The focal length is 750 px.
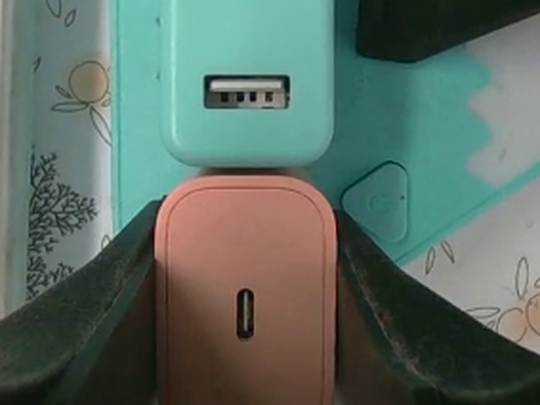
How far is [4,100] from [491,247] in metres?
0.129

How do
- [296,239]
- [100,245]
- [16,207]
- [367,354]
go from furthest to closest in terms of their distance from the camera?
[100,245] > [16,207] > [296,239] > [367,354]

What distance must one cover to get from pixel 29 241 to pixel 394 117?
0.095 m

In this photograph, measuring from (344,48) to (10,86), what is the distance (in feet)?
0.230

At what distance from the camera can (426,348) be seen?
3.18 inches

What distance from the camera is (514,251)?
0.673 ft

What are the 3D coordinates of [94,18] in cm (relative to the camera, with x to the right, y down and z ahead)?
(-4.3, -4.5, 18.1)

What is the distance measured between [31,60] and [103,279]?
9.1 cm

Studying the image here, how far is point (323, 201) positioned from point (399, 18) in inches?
1.60

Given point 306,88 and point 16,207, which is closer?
point 306,88

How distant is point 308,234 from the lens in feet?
0.373

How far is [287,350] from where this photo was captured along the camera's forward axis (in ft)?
0.381

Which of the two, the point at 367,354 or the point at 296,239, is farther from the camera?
the point at 296,239

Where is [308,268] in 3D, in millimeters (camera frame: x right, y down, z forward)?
(6, 10, 115)

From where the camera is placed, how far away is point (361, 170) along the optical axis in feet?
0.507

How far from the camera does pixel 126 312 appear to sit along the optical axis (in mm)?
95

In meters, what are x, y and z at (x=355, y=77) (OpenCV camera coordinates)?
(0.017, -0.026, 0.151)

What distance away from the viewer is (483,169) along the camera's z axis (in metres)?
0.154

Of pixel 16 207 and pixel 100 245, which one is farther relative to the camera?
pixel 100 245

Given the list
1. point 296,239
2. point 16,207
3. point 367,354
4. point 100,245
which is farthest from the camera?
point 100,245

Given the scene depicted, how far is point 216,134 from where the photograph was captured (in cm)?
10.8

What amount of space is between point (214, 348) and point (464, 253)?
0.107 metres

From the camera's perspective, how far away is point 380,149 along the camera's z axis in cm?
15.4
